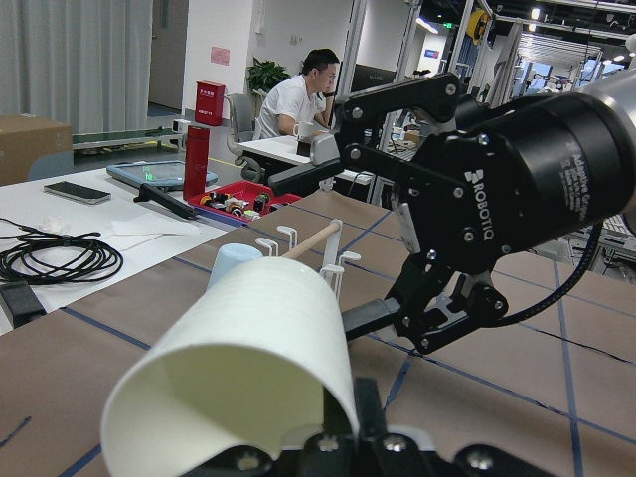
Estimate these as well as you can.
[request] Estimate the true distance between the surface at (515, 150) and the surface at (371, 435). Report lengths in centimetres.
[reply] ~16.5 cm
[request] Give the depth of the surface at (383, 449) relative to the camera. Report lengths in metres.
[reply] ~0.112 m
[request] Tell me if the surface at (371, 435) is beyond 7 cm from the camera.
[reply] yes
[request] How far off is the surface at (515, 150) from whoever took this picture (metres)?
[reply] ~0.228 m
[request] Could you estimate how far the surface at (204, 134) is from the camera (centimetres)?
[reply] ~132.2 cm
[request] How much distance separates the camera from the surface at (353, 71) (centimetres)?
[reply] ~132.6 cm
